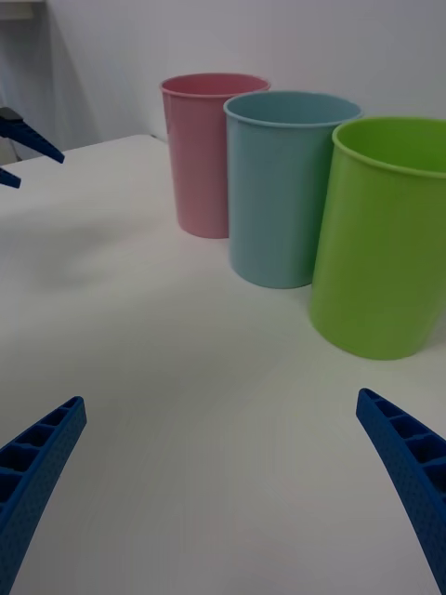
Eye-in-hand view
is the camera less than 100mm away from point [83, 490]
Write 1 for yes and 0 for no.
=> 0
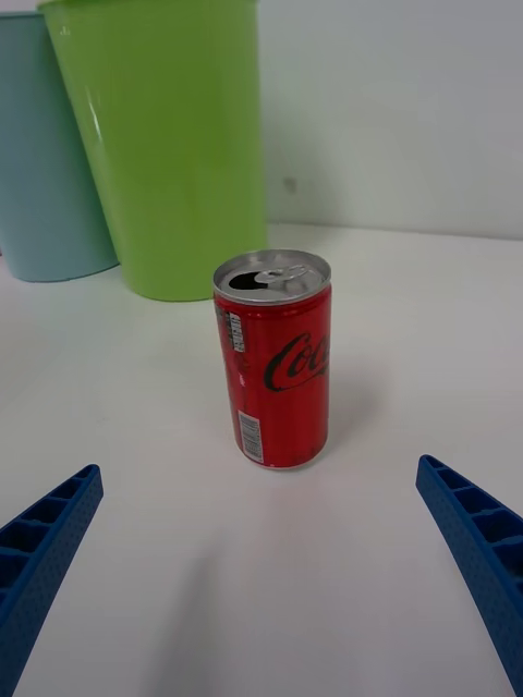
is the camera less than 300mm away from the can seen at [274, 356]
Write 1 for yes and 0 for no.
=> 1
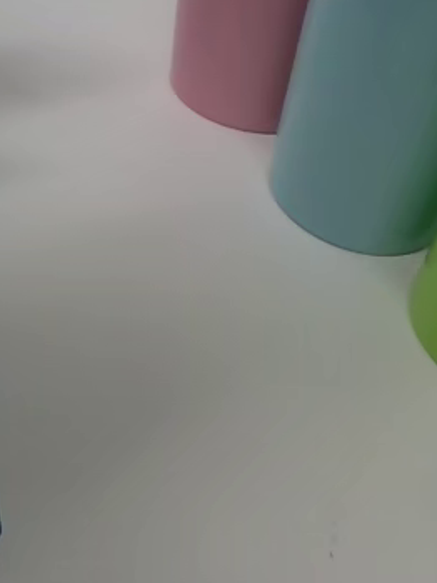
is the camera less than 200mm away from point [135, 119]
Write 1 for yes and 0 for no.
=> 0
